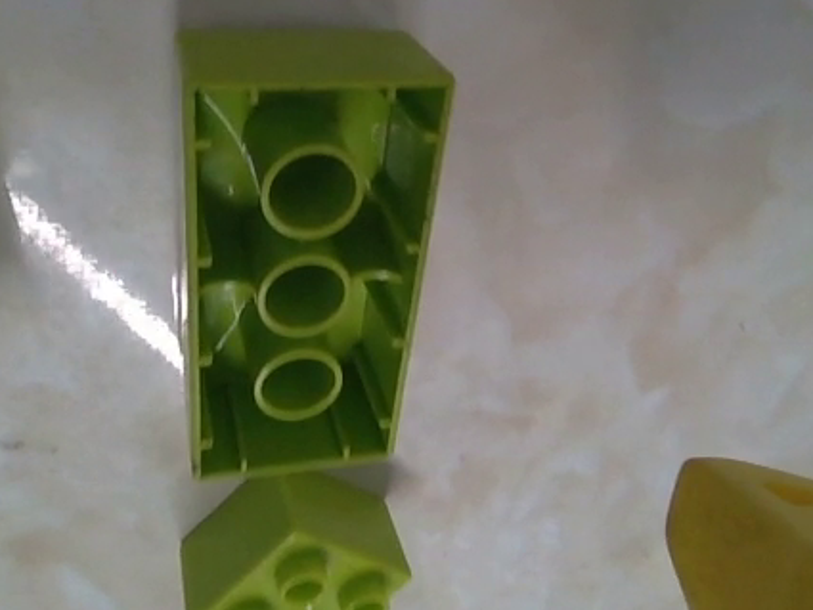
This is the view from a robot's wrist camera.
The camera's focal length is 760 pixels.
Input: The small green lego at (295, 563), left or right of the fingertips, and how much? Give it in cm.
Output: left: 0.4
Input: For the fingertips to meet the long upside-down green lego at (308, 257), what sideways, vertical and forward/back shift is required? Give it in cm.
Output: left: 0.2, up: 2.4, forward: 1.6
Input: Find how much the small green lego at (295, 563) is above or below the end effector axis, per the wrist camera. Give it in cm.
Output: down: 4.2
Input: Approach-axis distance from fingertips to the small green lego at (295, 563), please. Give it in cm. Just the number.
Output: 2.4
